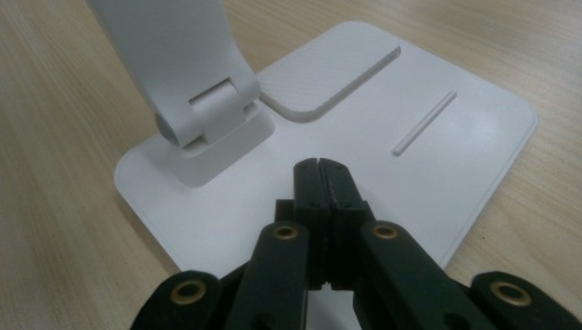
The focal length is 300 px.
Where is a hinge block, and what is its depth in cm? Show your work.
Position in the image: (209, 129)
Endpoints: (205, 90), (230, 130)
Span in the image = √((230 - 205)² + (130 - 90)²) = 47 px
Actual span ≈ 1.7 cm
Distance from the camera = focal length × actual span / span in the image = 300 × 1.7 / 47 = 10.9 cm
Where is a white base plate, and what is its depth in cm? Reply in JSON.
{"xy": [439, 158], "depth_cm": 12.7}
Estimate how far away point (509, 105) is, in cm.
14.6
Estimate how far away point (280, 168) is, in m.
0.122
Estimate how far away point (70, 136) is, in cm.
15.8
